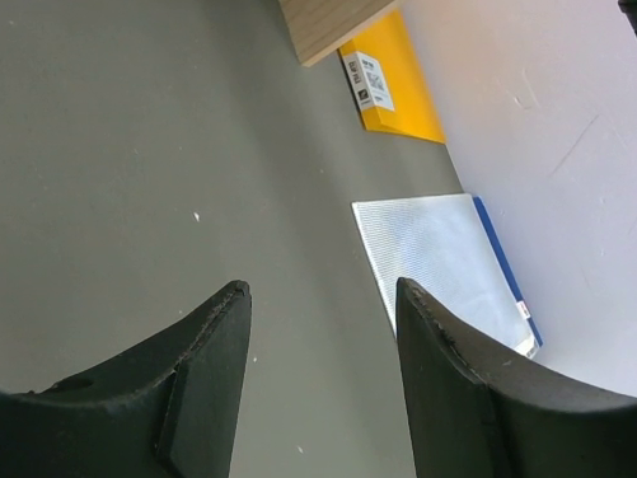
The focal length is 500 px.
the surface at (300,252) depth value: 42 centimetres
the surface at (383,195) camera distance: 56 centimetres
the surface at (402,0) z distance from camera: 44 centimetres
depth gap the surface at (627,28) vs the surface at (177,287): 32 centimetres
distance camera to the surface at (238,41): 44 centimetres
